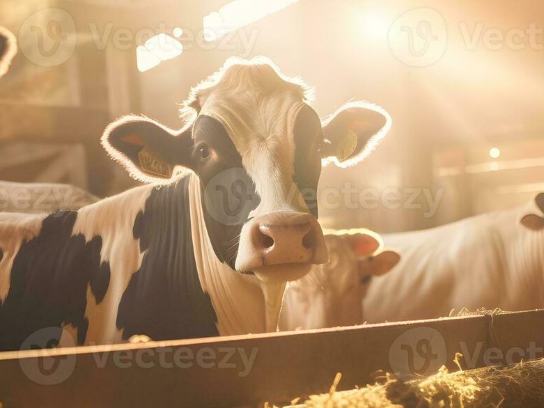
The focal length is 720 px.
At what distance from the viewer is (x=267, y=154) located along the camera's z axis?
8.76 feet

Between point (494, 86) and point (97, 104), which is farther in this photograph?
point (494, 86)

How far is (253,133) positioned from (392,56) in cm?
496

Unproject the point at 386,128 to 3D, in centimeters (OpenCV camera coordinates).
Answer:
(52, -35, 343)

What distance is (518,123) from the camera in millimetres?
9984

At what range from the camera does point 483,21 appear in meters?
9.18

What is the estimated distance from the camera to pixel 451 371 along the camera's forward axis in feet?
5.84

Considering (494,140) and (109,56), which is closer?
(109,56)

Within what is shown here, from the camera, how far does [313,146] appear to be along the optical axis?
9.47 ft

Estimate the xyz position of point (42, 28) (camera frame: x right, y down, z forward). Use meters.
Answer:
(-1.88, -1.44, 5.76)

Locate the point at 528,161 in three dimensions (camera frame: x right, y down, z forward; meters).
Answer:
(4.73, -0.79, 14.07)

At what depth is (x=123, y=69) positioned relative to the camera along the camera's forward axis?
6.04 metres

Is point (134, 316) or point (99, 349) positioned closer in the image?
point (99, 349)

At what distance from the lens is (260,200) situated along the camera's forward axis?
2.56 metres

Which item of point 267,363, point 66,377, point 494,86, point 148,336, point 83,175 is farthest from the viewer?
point 494,86

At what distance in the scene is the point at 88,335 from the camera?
8.61 feet

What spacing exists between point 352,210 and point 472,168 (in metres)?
4.93

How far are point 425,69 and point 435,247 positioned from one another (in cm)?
451

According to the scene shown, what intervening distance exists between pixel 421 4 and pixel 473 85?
6.36 feet

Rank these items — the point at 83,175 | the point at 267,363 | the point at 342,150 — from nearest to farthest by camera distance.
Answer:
the point at 267,363 → the point at 342,150 → the point at 83,175

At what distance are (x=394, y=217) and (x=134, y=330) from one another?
605 centimetres

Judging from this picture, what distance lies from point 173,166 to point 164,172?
0.04 m

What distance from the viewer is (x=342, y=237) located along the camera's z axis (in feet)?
14.8
